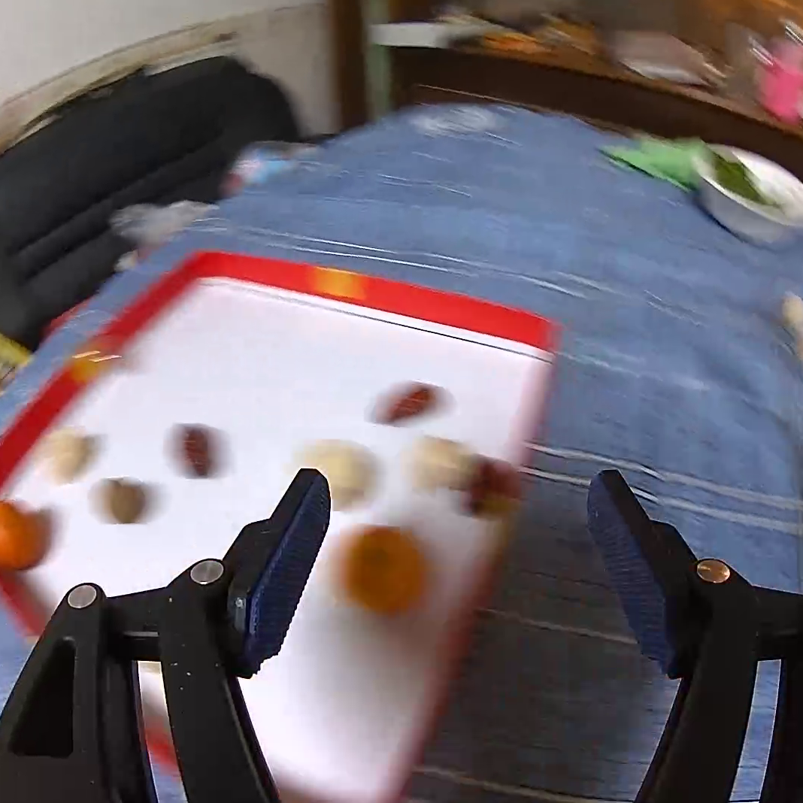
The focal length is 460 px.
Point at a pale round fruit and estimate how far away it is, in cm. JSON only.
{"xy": [441, 462], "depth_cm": 18.4}
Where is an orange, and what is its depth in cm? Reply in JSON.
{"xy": [383, 563], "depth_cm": 14.6}
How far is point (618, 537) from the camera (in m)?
0.091
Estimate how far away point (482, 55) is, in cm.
85.8
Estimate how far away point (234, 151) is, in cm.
103.8
